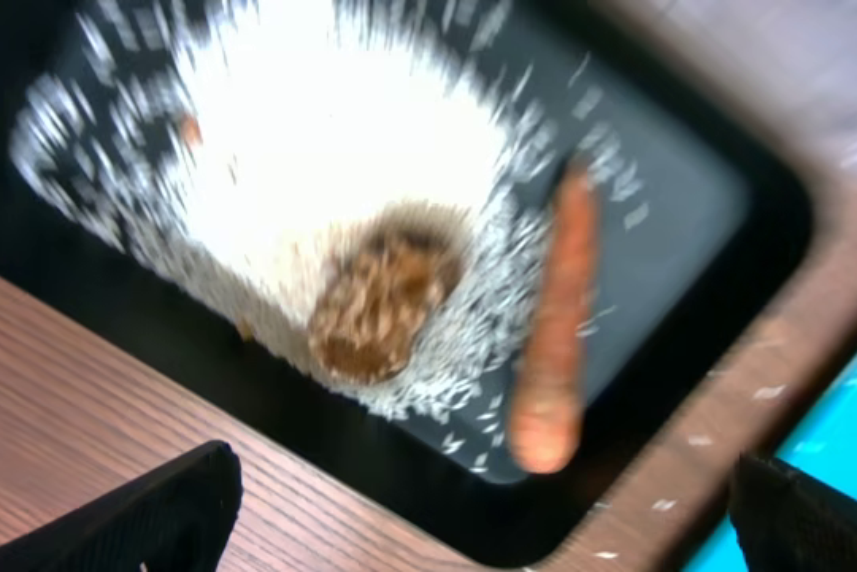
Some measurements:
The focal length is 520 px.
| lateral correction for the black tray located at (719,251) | right: 96 millimeters |
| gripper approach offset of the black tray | 126 millimeters |
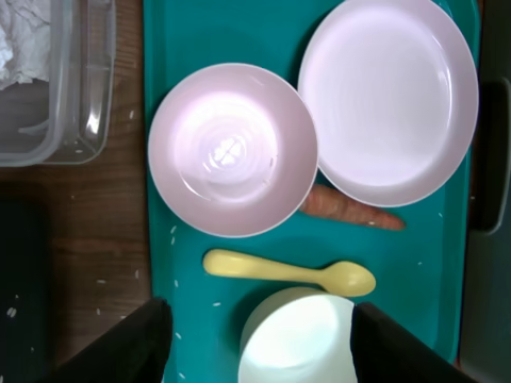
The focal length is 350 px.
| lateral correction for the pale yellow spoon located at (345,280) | right: 75 millimeters |
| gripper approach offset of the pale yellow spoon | 177 millimeters |
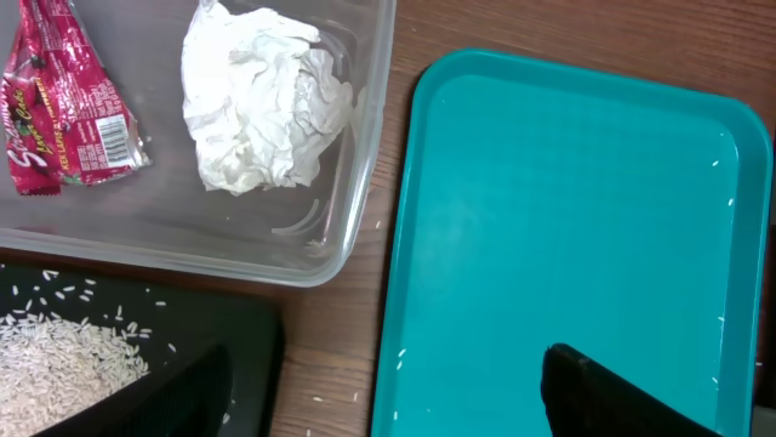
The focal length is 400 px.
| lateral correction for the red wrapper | left: 199 millimeters |
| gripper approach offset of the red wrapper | 171 millimeters |
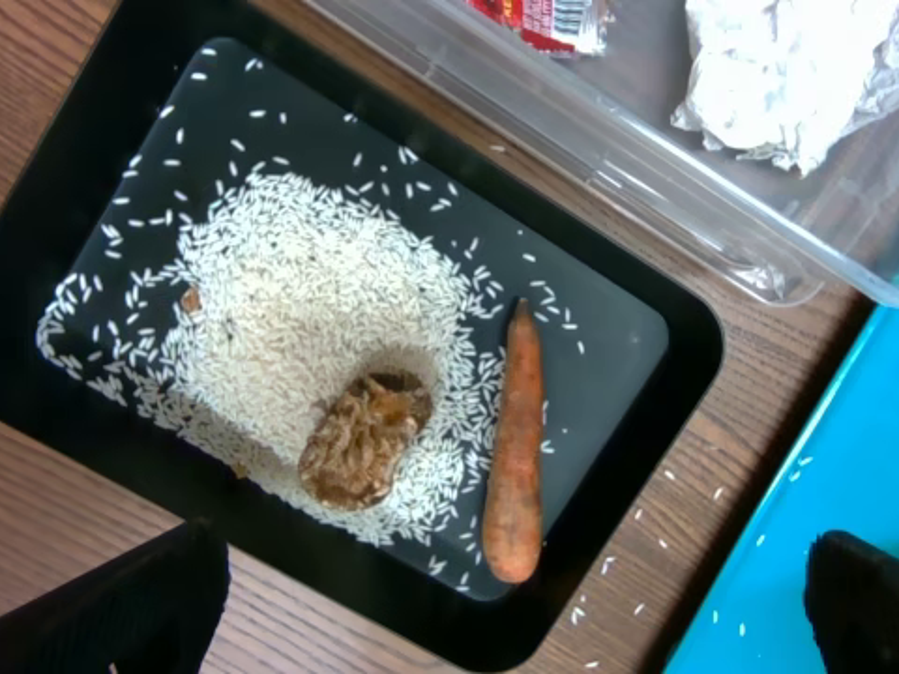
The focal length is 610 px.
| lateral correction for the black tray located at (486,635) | left: 14 millimeters |
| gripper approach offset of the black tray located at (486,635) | 119 millimeters |
